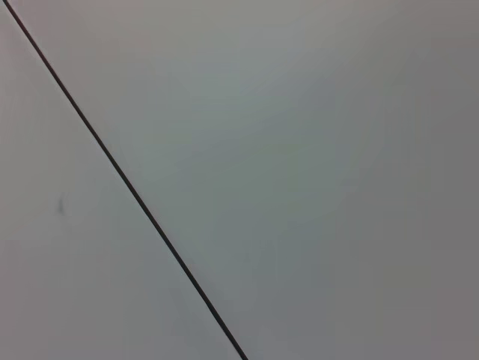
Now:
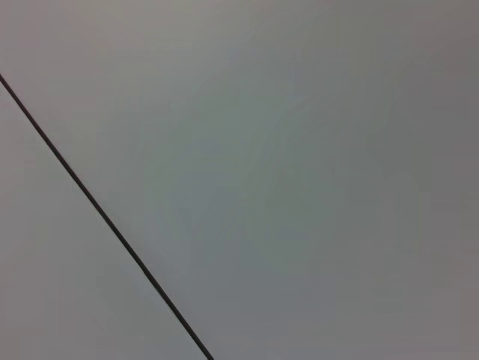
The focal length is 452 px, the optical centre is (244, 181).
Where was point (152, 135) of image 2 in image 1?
[220, 174]
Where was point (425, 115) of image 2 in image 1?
out of view
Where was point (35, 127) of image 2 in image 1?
[113, 164]
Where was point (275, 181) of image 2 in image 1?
[340, 224]
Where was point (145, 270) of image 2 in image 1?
[210, 306]
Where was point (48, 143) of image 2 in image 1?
[124, 179]
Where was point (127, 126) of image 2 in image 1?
[197, 165]
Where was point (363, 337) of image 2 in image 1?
out of view
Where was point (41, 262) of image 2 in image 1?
[113, 292]
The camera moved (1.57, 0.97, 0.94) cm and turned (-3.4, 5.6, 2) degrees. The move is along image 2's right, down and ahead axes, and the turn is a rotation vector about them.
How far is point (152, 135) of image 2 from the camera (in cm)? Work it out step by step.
Same point in image 1: (220, 174)
Lens distortion: small
With the camera's turn undone = (220, 174) rotated by (3.4, -5.6, -2) degrees = (174, 149)
Disparity in x = 174 - 152 = 22 px
Pixels from centre = 174 - 244 = -70 px
Depth = (focal length * move right - pixels from centre * move ahead) / disparity = (452 * 1.57 - (-70) * 0.94) / 22 = (709.64 - (-65.8)) / 22 = 775.44 / 22 = 35.2 cm
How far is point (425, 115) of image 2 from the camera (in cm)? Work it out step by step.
Same point in image 1: out of view, so can't triangulate
Depth: about 36.0 cm
